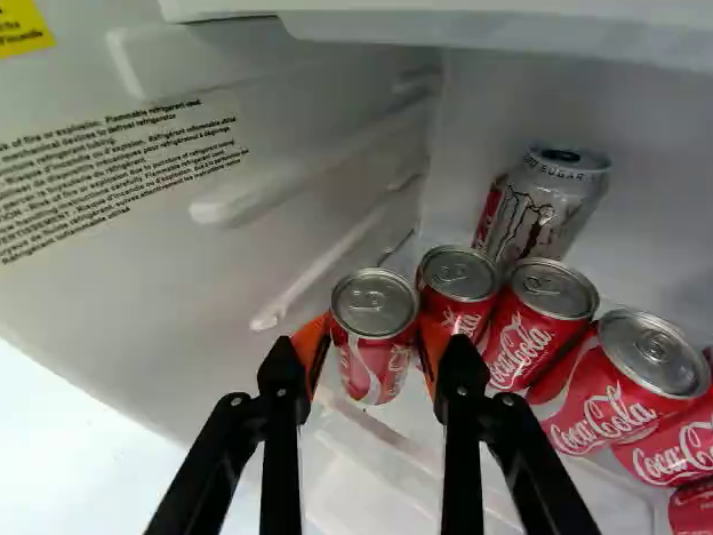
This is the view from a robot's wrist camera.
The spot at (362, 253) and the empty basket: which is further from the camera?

empty basket not found

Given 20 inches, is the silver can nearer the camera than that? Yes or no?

yes

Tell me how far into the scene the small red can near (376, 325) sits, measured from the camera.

6.1 inches

